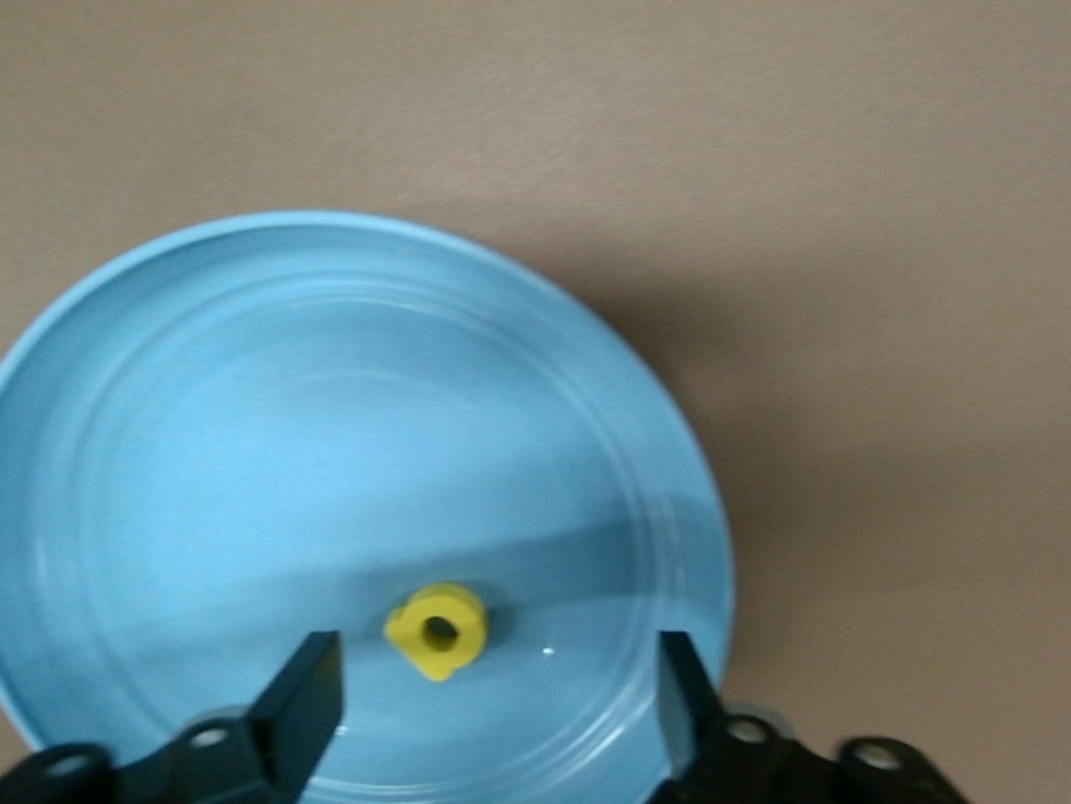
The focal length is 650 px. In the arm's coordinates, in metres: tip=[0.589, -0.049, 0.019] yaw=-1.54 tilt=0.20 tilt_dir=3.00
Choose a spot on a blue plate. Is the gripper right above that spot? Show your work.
Blue plate: pixel (184, 436)
Going straight down, the gripper lands at: (506, 607)
Gap right in the picture ~ -0.086 m
Gap up in the picture ~ 0.052 m
Picture right, in the arm's axes = (cos(yaw), sin(yaw)) = (cos(-1.54), sin(-1.54)) = (0.031, -1.000)
Picture up, in the arm's axes = (-sin(yaw), cos(yaw)) = (1.000, 0.031)
Move = gap right * picture right + gap up * picture up = -0.086 * (0.031, -1.000) + 0.052 * (1.000, 0.031) = (0.049, 0.088) m
New position = tip + move = (0.589, -0.049) + (0.049, 0.088) = (0.638, 0.039) m
Length of the move = sqrt(0.049**2 + 0.088**2) = 0.101 m
Lined up (within 0.02 m)? 0.101 >= 0.02, so no
